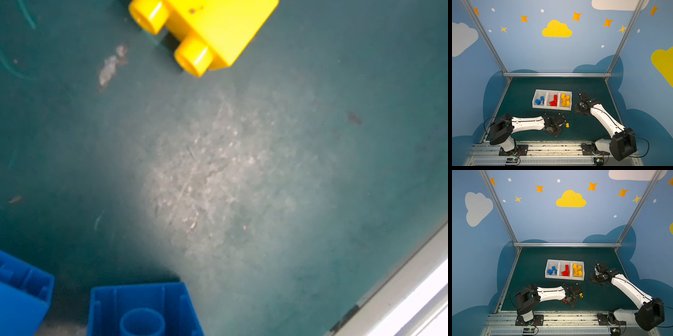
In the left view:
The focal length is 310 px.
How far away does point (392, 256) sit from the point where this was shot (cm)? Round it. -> 14cm.
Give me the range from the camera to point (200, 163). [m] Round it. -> 0.10m.
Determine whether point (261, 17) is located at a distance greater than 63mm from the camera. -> Yes.
